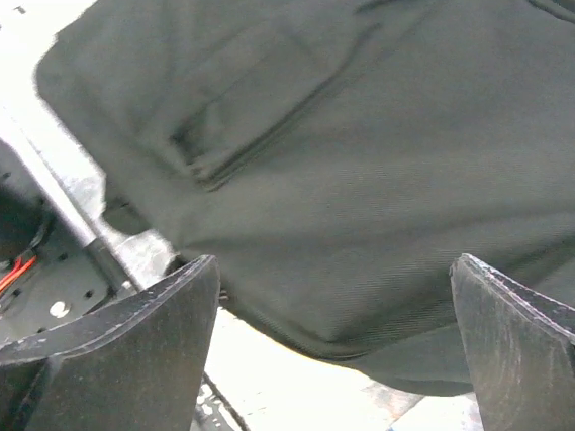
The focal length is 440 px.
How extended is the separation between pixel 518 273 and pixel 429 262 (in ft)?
0.15

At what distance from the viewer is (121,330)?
8.8 centimetres

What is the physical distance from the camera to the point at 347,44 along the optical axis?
0.871ft

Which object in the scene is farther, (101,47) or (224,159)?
(101,47)

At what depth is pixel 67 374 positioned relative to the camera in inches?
2.75

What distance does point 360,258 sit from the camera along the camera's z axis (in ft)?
0.72

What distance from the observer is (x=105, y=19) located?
0.30 m

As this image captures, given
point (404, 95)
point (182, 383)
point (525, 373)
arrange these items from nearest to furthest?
point (525, 373)
point (182, 383)
point (404, 95)

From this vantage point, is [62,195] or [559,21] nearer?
[559,21]

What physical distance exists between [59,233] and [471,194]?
0.31 meters

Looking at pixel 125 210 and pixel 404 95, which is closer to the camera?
pixel 404 95

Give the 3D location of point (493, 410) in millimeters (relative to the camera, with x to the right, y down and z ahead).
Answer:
(52, 49, 105)

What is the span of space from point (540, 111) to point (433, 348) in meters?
0.15

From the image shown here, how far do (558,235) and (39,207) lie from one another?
0.37 metres

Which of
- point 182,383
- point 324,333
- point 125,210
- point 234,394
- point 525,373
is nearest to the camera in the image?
point 525,373

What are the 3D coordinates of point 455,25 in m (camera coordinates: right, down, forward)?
(0.109, -0.123, 0.270)

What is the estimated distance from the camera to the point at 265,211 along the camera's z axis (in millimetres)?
236

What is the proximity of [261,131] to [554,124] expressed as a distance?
0.542 ft

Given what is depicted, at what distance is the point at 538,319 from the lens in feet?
0.27

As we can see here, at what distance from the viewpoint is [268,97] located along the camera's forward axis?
0.838 feet

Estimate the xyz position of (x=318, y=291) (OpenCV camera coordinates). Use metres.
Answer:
(0.016, 0.038, 0.218)

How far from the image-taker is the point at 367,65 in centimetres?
26.4

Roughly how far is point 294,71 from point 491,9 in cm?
14.1
